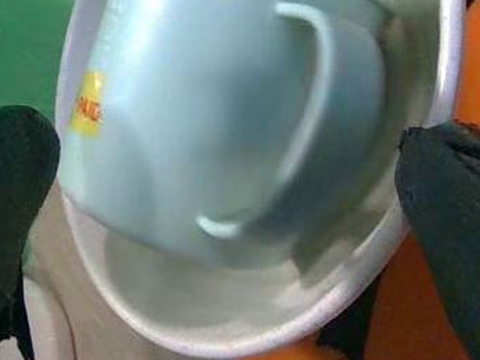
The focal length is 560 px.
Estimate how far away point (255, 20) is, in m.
0.12
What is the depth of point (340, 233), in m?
0.13
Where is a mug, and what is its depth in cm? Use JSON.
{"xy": [231, 103], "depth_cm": 12.6}
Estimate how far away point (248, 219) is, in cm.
12.9
